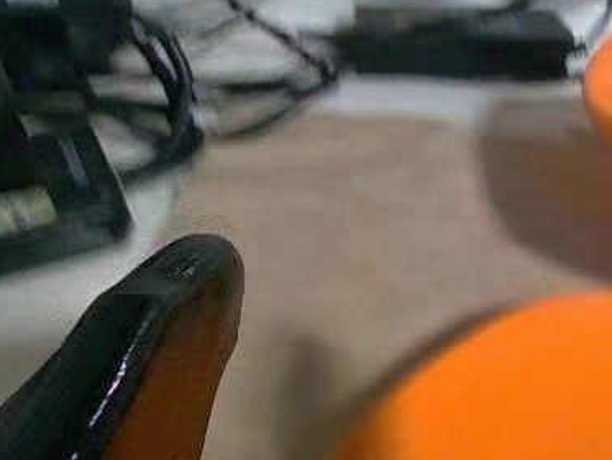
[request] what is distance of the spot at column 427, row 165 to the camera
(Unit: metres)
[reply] 0.31 metres.
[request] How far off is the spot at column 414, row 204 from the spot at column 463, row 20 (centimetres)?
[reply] 16 centimetres.
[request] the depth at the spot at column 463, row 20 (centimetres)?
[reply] 38 centimetres.
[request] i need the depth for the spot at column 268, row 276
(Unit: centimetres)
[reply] 24 centimetres.
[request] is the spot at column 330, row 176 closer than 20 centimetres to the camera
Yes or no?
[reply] No.
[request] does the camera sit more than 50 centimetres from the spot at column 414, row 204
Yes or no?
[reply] No.
